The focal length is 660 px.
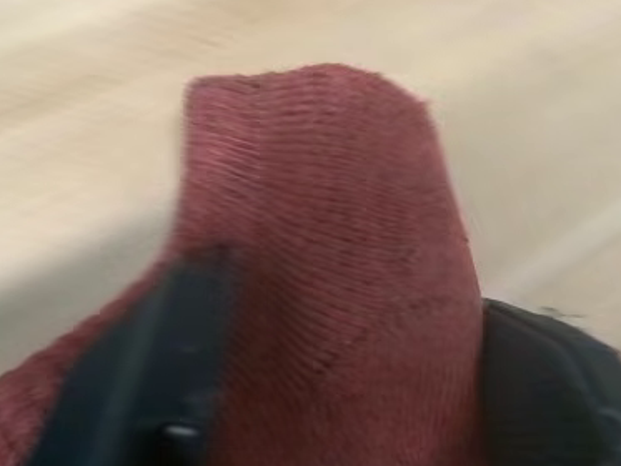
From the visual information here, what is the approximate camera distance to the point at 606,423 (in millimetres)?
69

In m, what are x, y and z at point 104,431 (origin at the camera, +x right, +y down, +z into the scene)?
(-0.020, 0.019, 0.062)

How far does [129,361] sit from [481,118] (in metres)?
0.106

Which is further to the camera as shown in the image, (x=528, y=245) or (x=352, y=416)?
(x=528, y=245)

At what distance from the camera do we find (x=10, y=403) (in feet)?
0.266

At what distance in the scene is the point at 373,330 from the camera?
92 millimetres

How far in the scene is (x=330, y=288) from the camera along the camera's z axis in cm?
9.4

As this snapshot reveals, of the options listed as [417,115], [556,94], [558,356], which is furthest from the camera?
[556,94]

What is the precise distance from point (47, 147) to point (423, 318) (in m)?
0.082

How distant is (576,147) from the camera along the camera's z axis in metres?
0.149

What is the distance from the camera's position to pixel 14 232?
0.121 m

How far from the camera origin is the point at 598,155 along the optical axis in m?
0.149

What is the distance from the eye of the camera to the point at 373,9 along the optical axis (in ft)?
0.532

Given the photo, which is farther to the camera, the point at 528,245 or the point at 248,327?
the point at 528,245

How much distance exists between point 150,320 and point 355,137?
0.044 metres

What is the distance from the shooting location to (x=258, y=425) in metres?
0.091

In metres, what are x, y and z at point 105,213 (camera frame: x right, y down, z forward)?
(-0.039, -0.004, 0.125)

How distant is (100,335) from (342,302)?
1.31 inches

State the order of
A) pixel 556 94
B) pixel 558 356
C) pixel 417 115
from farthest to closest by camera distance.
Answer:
pixel 556 94 → pixel 417 115 → pixel 558 356

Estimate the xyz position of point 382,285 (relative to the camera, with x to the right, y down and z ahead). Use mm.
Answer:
(10, 8, 95)

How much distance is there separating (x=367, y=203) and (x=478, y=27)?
8.4cm

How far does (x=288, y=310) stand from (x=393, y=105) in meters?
0.039

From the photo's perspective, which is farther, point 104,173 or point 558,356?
point 104,173
